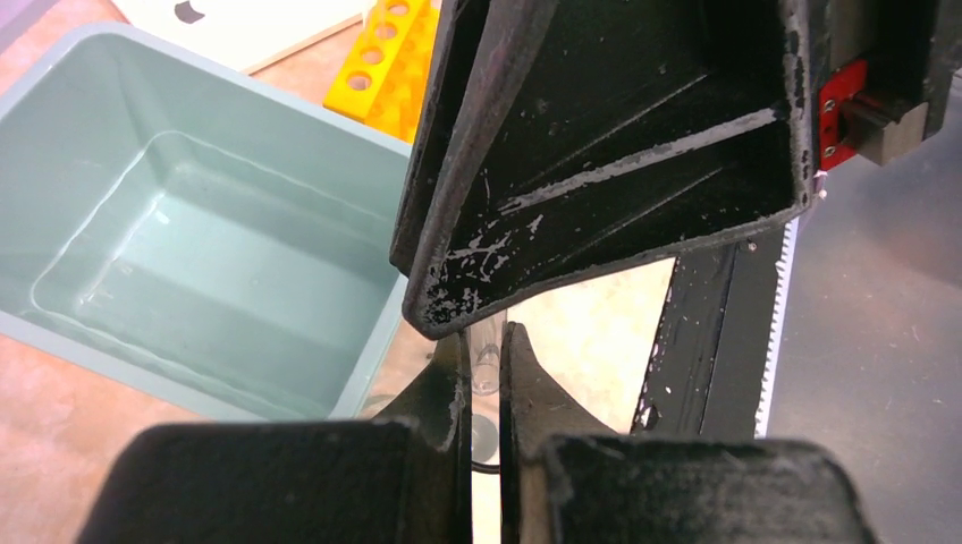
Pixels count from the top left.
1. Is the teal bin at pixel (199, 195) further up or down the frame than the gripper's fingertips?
up
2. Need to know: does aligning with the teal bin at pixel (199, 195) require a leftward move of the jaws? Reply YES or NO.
YES
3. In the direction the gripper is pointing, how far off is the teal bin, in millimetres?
267
